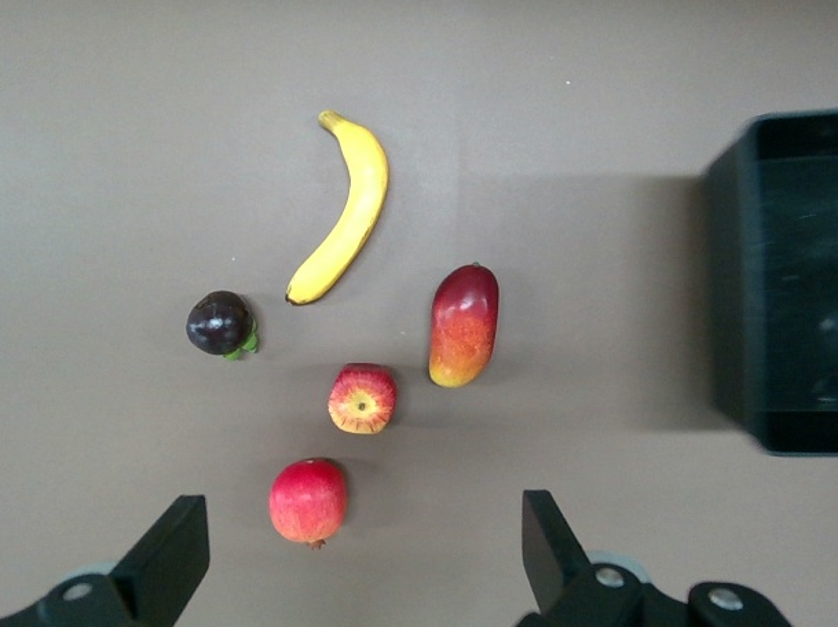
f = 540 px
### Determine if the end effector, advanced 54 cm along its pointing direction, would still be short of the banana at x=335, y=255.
No.

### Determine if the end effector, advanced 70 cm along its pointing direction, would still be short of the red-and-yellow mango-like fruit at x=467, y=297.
No.

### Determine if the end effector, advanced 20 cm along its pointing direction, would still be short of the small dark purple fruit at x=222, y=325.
Yes.

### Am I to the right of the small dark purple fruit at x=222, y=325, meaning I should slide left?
Yes.

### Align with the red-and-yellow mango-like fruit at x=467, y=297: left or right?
I'd say right.

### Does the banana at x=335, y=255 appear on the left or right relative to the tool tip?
From what I can see, left.

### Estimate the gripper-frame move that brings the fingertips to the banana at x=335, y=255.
Shift 5.4 cm left, 7.7 cm up and 35.2 cm forward.

